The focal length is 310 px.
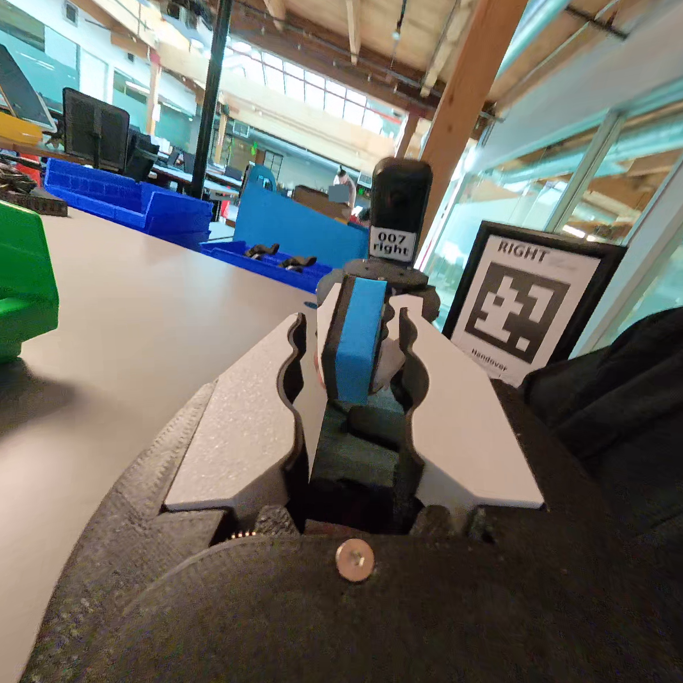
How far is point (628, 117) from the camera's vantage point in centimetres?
226.6

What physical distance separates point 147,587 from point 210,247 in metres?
0.750

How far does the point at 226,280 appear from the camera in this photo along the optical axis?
542mm

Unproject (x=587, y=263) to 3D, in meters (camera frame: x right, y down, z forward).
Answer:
(0.381, -0.119, 0.474)

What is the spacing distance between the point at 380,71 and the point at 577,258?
19.616ft

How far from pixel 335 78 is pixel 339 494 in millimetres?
6280

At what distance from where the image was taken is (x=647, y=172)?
10.452 ft

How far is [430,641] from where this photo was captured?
0.041m

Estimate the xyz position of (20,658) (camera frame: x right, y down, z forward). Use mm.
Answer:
(-111, 110, 111)

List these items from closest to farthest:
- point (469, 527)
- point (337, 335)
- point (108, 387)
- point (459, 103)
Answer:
point (469, 527), point (337, 335), point (108, 387), point (459, 103)

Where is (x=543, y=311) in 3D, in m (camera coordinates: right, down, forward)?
(0.350, -0.052, 0.530)

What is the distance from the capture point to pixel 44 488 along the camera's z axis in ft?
0.532

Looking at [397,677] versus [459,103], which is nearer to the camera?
[397,677]

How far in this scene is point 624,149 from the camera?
2959 millimetres

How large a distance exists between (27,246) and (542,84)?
5.180 m

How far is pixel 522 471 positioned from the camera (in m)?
0.065

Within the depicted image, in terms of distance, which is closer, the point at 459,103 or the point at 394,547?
the point at 394,547

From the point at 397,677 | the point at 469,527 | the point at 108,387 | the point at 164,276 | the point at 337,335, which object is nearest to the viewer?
the point at 397,677

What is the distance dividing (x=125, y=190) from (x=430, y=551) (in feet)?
3.591

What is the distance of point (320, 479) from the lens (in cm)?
23.3

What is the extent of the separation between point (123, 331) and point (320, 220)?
0.630m

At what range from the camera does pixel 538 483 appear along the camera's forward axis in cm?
6.2

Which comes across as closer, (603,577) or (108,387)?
(603,577)
